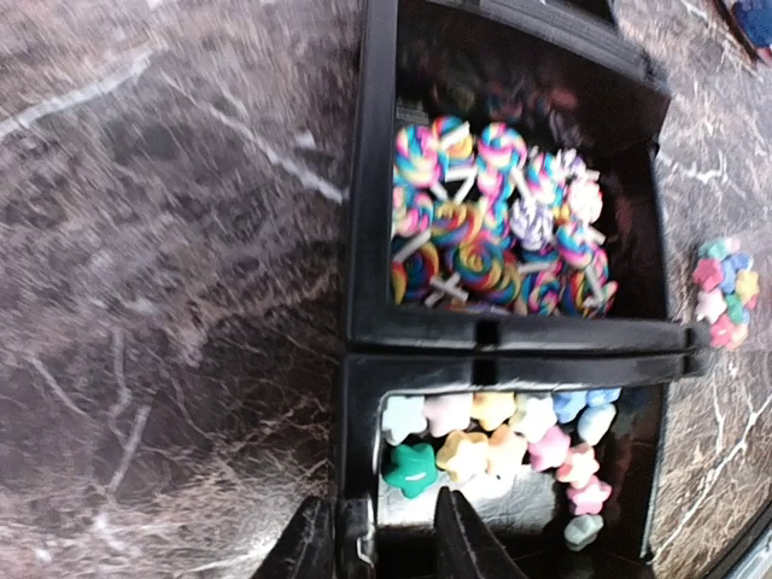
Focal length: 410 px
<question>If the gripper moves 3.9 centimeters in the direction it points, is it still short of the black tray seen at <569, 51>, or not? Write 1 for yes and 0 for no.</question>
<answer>1</answer>
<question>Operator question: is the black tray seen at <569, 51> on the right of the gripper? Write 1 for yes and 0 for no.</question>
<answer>1</answer>
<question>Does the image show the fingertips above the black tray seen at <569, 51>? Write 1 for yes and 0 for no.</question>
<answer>0</answer>
